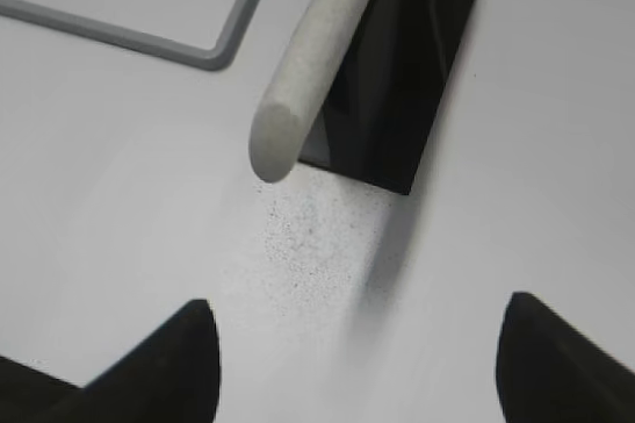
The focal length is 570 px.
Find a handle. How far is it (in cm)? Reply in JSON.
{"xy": [298, 88], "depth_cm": 18.8}
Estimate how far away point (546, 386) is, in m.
0.096
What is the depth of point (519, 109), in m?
0.353
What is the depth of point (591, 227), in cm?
32.7
